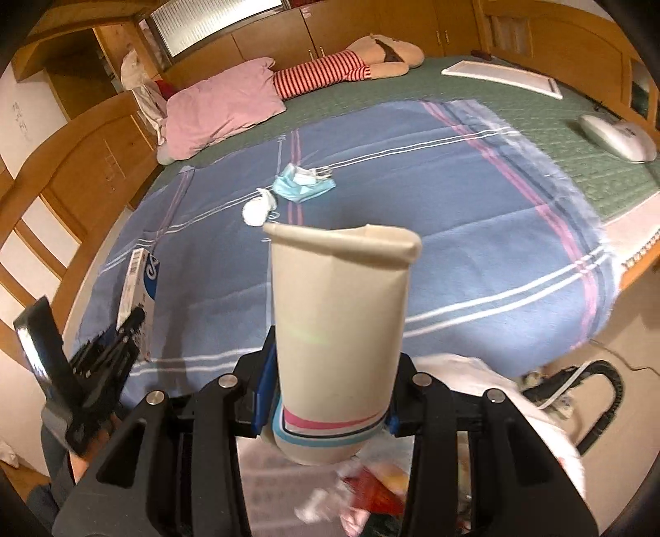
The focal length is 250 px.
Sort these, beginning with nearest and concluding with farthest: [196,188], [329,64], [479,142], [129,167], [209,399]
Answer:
[209,399]
[479,142]
[196,188]
[129,167]
[329,64]

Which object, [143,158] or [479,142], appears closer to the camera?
[479,142]

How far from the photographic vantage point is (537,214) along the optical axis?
236 millimetres

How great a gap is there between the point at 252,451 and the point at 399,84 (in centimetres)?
101.1

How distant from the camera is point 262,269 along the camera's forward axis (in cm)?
31.6

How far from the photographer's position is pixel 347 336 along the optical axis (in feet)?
0.201

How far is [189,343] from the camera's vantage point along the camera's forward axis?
27.7cm

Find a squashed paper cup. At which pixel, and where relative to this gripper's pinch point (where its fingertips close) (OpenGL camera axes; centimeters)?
(338,331), offset (0.2, 2.1, 6.8)

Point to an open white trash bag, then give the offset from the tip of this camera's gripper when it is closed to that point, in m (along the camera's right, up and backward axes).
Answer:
(457, 374), offset (0.081, -0.030, -0.006)

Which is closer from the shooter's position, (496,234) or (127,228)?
(496,234)

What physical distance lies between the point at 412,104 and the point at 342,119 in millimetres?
183

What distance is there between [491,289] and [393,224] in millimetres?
139

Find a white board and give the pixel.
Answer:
[501,77]

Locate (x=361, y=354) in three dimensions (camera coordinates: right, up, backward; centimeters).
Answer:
(0.9, -2.2, -6.3)

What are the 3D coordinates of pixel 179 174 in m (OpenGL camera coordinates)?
(-0.456, 0.291, -0.651)

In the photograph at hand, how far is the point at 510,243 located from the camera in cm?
23.0

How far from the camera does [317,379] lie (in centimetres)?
6.5

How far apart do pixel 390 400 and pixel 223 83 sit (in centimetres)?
117.9

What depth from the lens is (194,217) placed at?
0.473m

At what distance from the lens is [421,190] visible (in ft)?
1.049
